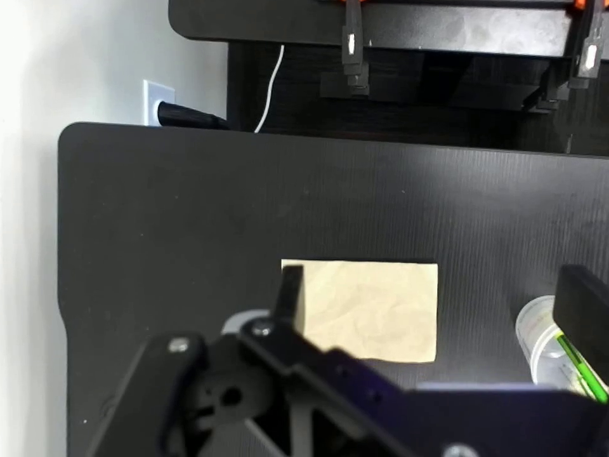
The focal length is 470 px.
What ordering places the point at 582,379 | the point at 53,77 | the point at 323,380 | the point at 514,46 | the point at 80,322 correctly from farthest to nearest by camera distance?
1. the point at 53,77
2. the point at 80,322
3. the point at 514,46
4. the point at 582,379
5. the point at 323,380

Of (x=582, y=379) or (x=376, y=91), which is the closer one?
(x=582, y=379)

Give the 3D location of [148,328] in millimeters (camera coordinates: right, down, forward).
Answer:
(-172, 111, 533)

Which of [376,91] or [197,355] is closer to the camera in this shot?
[197,355]

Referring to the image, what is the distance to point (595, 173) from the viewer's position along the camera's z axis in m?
0.427

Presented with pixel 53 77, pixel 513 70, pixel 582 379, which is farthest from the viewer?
pixel 513 70

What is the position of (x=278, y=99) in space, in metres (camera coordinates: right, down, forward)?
(-0.071, -0.368, 1.336)

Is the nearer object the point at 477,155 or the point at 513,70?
the point at 477,155

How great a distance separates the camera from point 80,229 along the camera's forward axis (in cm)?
53.0

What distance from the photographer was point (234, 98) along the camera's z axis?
1291 millimetres

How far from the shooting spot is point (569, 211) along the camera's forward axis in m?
0.436

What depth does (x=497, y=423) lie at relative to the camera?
0.273ft

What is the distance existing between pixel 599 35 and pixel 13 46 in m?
0.593

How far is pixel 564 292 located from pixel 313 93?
123.9cm

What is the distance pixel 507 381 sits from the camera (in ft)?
1.548

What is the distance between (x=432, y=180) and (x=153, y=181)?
0.293 metres

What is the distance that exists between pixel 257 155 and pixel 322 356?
0.407 metres

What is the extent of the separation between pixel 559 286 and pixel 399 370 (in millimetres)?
367

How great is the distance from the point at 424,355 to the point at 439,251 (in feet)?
0.370

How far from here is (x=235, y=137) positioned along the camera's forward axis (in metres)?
0.491

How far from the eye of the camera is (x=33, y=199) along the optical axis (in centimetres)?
56.9

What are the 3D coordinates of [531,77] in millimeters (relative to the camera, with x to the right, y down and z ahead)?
(593, -393, 1173)

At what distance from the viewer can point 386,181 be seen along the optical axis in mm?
465
